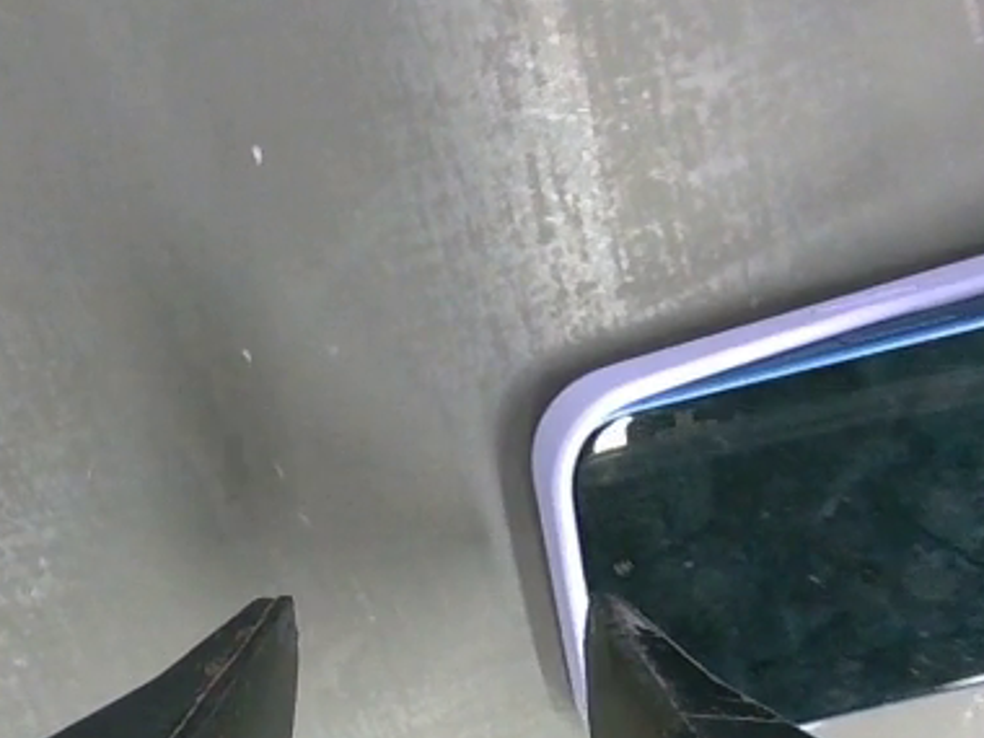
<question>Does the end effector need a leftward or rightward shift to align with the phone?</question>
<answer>right</answer>
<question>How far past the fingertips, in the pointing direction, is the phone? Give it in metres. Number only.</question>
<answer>0.030</answer>
